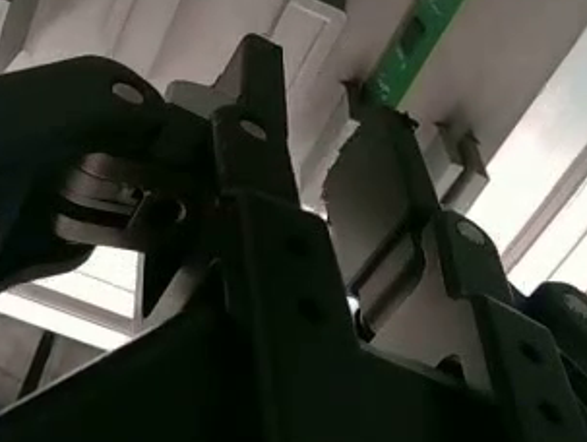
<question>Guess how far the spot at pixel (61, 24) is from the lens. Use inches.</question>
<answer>9.4 inches.</answer>
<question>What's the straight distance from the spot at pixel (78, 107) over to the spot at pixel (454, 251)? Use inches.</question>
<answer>2.3 inches.</answer>
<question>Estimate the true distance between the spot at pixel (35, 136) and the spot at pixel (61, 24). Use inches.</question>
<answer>6.3 inches.</answer>
